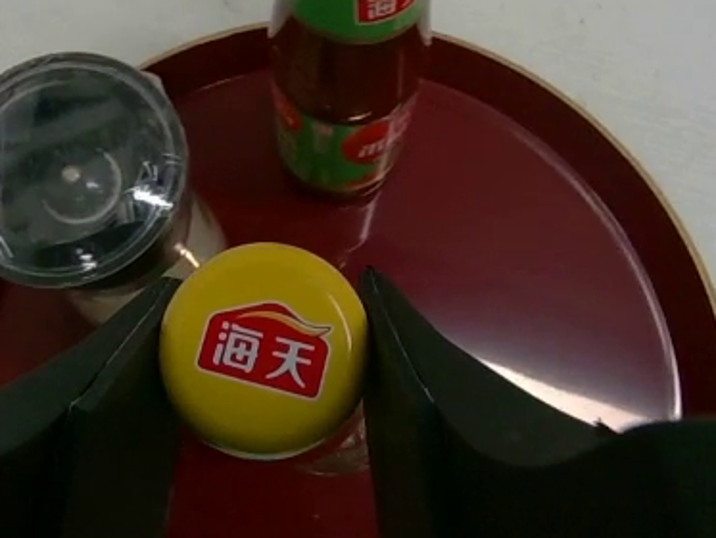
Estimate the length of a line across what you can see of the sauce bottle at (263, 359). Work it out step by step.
Actual size: about 3.3 cm
Edge pixels: (263, 243), (263, 458)
Size in the image = 458 - 243 = 215 px
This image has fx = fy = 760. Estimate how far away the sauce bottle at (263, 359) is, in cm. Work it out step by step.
Depth = focal length * actual size / size in the image = 760 * 3.3 / 215 = 11.7 cm
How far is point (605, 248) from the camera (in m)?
0.318
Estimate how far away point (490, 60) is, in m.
0.320
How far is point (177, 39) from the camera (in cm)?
35.4
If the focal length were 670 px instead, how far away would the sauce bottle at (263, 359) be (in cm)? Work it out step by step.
Depth = focal length * actual size / size in the image = 670 * 3.3 / 215 = 10.3 cm
